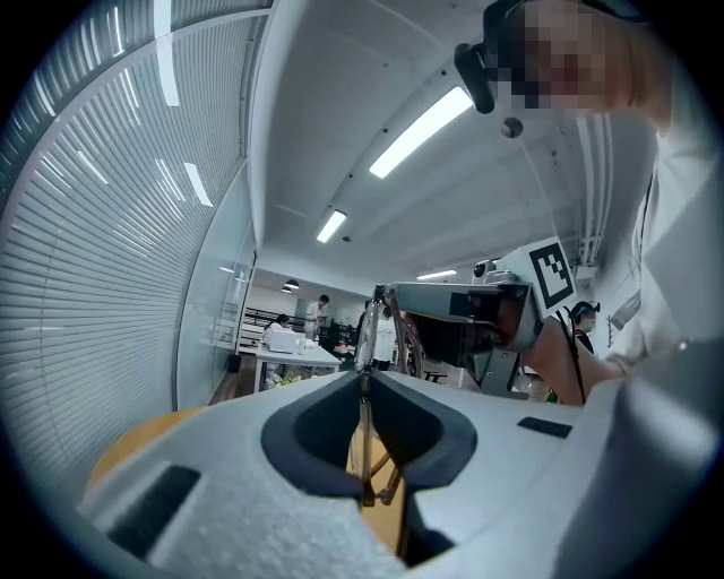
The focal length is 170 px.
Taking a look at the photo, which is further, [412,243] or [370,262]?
[370,262]

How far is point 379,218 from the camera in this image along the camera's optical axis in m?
3.806

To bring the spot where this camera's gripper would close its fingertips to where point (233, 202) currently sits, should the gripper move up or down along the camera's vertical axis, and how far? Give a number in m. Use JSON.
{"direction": "up", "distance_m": 0.820}

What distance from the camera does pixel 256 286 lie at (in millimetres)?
5148

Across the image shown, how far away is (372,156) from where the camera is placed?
89.13 inches

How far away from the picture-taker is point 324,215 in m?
3.895

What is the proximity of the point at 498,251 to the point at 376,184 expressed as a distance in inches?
146.40

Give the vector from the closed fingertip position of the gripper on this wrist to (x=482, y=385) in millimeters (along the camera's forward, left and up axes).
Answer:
(29, -115, -44)

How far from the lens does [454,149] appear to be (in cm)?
183.6

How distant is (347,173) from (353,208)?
98.6cm

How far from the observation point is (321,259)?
4.637m

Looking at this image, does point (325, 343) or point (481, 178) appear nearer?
point (481, 178)

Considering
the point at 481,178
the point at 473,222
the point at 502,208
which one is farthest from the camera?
the point at 473,222

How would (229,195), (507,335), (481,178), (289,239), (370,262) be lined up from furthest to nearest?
(370,262)
(289,239)
(481,178)
(229,195)
(507,335)

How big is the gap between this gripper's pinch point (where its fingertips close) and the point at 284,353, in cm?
215.5

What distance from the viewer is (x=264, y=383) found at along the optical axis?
7.949 feet

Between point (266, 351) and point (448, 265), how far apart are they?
552.1 centimetres

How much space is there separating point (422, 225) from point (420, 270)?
2.429m

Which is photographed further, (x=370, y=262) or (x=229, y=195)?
(x=370, y=262)

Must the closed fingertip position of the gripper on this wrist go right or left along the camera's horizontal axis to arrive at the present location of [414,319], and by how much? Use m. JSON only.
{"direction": "right", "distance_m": 0.051}

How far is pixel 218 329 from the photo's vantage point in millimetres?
1749

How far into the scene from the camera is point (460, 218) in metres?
3.183

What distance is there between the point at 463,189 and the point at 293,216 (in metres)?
3.734

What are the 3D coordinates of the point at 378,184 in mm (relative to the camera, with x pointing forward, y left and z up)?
(2835, -313, 1918)

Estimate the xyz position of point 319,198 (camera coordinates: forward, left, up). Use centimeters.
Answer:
(324.3, 86.5, 188.7)

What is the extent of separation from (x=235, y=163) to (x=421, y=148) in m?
2.350

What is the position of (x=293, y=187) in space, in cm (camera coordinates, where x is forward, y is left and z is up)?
(294.2, 133.4, 201.7)
